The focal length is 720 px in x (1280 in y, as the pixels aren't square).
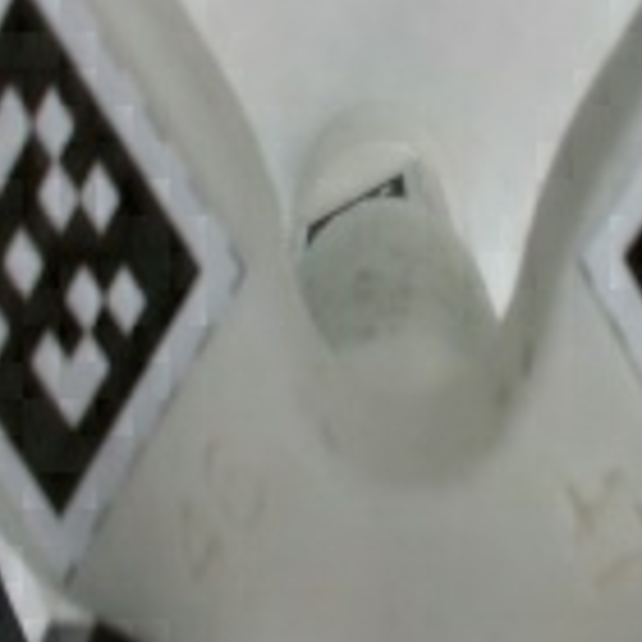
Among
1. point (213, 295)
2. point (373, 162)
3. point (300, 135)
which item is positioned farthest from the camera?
point (300, 135)

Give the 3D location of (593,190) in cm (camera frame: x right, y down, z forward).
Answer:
(2.2, -0.6, 5.7)

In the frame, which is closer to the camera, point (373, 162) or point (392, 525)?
point (392, 525)

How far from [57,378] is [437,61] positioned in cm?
12.5

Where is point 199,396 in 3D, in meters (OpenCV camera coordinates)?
(-0.011, 0.004, 0.064)

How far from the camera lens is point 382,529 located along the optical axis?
67mm

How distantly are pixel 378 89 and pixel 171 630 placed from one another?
4.55 inches

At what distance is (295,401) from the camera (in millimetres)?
64

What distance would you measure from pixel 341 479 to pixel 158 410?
1.7cm

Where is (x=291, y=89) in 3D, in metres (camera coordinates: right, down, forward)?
(-0.007, -0.031, 0.174)

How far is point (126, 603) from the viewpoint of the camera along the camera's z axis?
0.233 ft

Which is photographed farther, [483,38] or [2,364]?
[483,38]

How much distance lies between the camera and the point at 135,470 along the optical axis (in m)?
0.07

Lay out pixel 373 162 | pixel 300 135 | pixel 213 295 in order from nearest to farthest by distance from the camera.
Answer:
pixel 213 295
pixel 373 162
pixel 300 135

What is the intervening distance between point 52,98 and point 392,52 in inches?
4.84

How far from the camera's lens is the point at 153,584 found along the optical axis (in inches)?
2.76

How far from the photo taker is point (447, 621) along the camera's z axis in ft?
0.23

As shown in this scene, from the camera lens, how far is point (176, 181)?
0.06 metres

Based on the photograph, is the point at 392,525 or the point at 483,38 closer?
the point at 392,525

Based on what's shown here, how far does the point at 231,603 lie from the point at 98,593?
0.01 metres

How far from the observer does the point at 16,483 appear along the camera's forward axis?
66 mm

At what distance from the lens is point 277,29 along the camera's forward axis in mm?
171

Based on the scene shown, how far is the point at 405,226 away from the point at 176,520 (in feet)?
0.16
